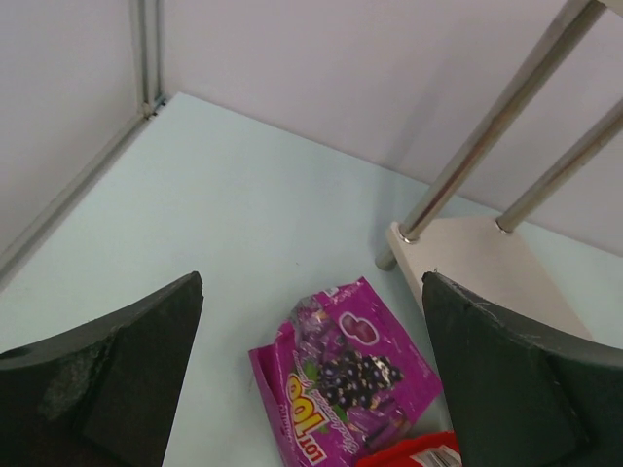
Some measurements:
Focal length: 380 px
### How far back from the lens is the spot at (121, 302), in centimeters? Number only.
36.5

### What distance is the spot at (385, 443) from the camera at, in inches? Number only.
12.0

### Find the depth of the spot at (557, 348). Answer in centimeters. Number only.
7.5

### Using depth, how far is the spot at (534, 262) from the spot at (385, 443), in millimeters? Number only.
324

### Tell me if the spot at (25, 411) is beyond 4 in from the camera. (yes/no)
no

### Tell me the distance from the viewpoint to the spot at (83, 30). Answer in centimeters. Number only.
39.9

